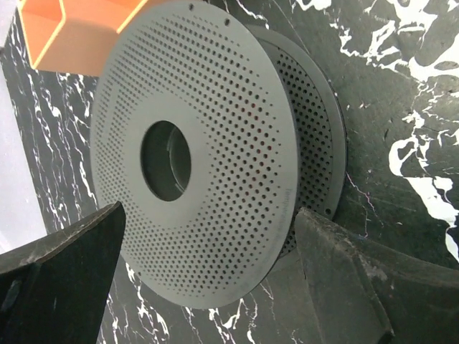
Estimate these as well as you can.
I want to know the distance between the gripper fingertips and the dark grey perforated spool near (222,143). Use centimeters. 4.2 cm in a straight line.
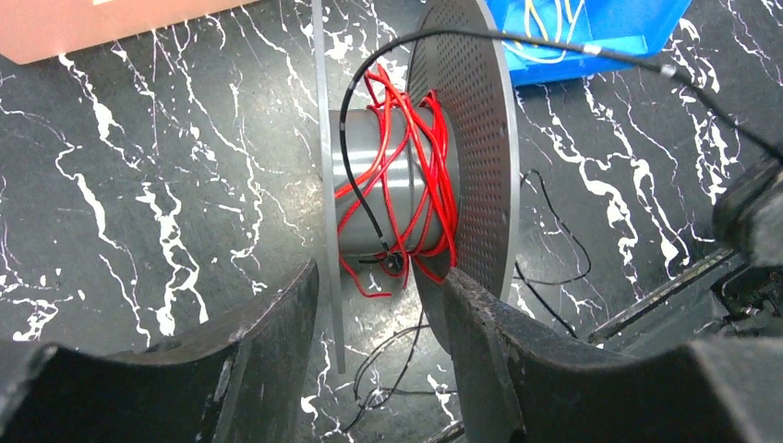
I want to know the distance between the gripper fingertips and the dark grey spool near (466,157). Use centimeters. 6.7 cm in a straight line.
